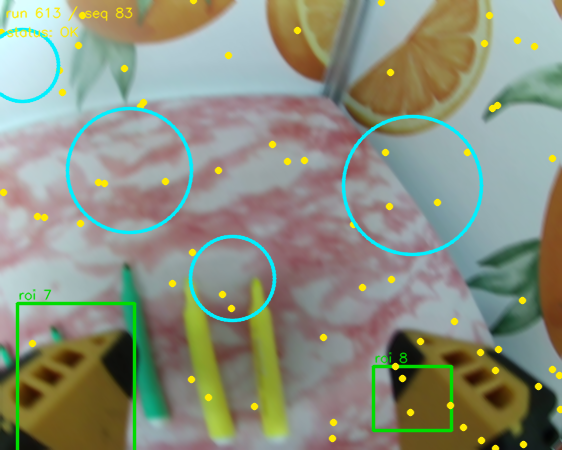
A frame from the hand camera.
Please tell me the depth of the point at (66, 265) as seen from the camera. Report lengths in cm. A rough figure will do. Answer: 20 centimeters.
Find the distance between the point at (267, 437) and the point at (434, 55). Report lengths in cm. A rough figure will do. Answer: 43 centimeters.
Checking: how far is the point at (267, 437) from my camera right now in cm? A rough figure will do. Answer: 15 centimeters.
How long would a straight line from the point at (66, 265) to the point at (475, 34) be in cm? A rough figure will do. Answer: 47 centimeters.
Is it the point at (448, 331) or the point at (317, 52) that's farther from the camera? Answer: The point at (317, 52).
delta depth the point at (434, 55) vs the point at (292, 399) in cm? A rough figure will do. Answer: 11 centimeters.
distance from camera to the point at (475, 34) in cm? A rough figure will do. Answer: 21 centimeters.
